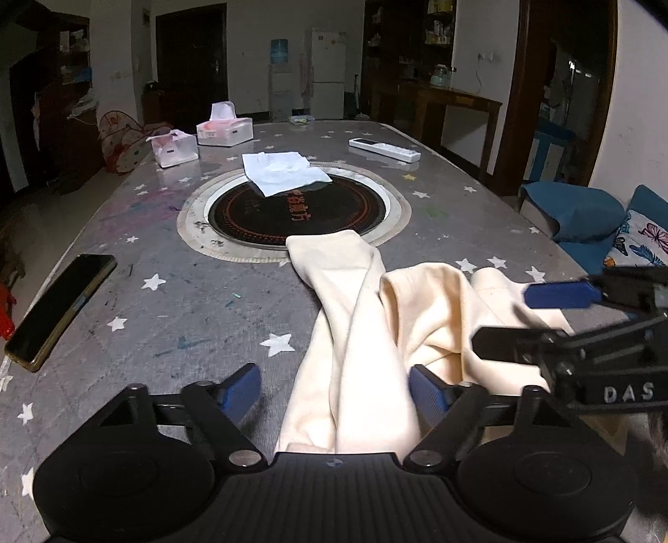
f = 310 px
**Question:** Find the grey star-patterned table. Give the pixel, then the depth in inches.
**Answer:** <188, 301>, 9.7 inches

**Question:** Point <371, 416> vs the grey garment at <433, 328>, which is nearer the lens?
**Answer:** No grey garment in this image.

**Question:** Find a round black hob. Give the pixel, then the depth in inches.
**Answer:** <292, 208>, 15.2 inches

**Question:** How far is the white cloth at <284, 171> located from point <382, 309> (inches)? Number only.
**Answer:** 14.8

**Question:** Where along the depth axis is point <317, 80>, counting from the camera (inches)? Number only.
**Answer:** 137.0

